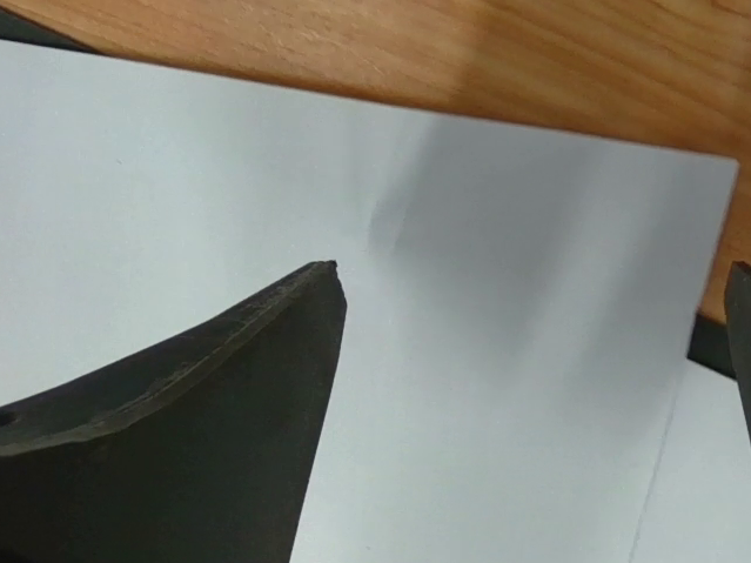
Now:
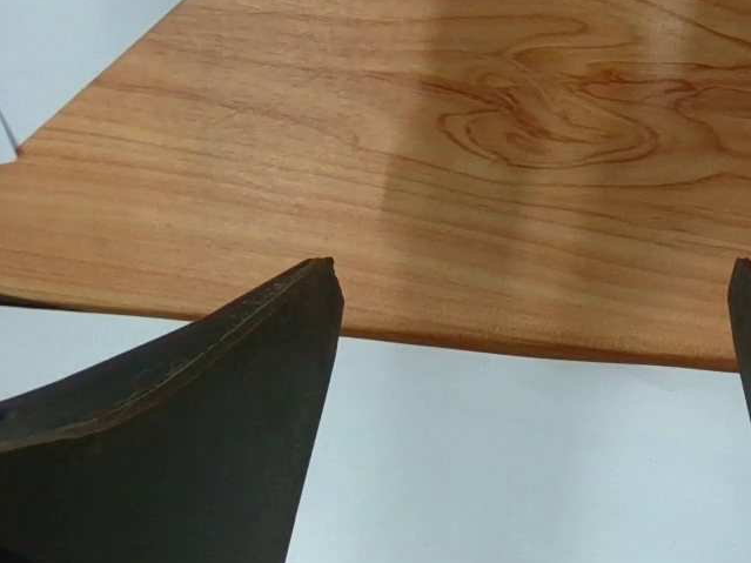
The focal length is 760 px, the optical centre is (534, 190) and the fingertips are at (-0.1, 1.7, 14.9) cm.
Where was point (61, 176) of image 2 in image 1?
out of view
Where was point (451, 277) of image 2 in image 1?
[591, 120]
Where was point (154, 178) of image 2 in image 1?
out of view
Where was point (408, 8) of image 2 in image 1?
out of view
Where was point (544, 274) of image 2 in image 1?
[709, 147]
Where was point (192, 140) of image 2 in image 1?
out of view
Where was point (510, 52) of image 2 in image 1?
out of view
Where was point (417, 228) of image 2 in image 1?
[581, 60]
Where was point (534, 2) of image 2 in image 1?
out of view
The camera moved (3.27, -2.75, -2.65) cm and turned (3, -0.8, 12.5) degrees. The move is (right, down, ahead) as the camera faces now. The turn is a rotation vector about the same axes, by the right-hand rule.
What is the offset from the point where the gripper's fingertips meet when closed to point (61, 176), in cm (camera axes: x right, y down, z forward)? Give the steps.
Same point in image 1: out of view, so can't triangulate
Estimated depth ~ 17.0 cm
Right of the camera = (x - centre x) * depth / focal length = (61 - 534) * 17.0 / 760 = -10.6 cm
Down from the camera = (y - centre y) * depth / focal length = (176 - 190) * 17.0 / 760 = -0.3 cm
From the fingertips = (right, down, depth) - fingertips = (-10.6, -0.3, 17.0) - (-0.1, 1.7, 14.9) = (-10.5, -2.0, 2.1) cm
Between the fingers? no
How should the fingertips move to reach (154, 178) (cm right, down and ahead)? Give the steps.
Same point in image 1: out of view, so can't triangulate
Estimated depth ~ 17.0 cm
Right of the camera = (x - centre x) * depth / focal length = (154 - 534) * 17.0 / 760 = -8.5 cm
Down from the camera = (y - centre y) * depth / focal length = (178 - 190) * 17.0 / 760 = -0.3 cm
From the fingertips = (right, down, depth) - fingertips = (-8.5, -0.3, 17.0) - (-0.1, 1.7, 14.9) = (-8.4, -2.0, 2.1) cm
Between the fingers? no
